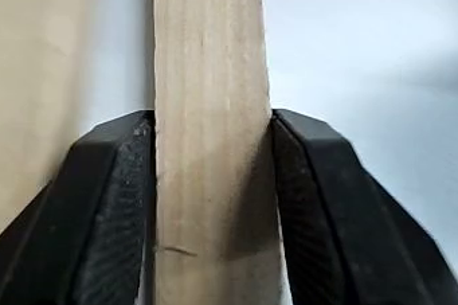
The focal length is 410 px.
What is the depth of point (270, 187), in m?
0.090
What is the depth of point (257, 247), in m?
0.086
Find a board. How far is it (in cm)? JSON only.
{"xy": [218, 261], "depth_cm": 8.4}
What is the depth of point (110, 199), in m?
0.066
